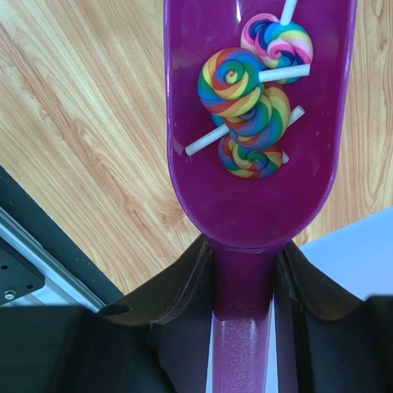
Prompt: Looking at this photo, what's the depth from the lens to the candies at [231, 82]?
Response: Roughly 0.11 m.

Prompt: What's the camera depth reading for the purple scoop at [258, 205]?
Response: It's 0.12 m away.

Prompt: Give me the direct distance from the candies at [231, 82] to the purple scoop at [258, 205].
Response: Around 0.04 m.

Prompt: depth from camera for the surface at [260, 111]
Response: Close to 0.11 m.

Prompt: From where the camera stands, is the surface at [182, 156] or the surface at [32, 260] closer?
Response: Going with the surface at [182, 156].

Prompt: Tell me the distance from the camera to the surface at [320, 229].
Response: 0.49 m from the camera.

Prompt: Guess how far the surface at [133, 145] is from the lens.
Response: I'd estimate 0.34 m.

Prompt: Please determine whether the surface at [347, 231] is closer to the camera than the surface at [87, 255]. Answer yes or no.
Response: No

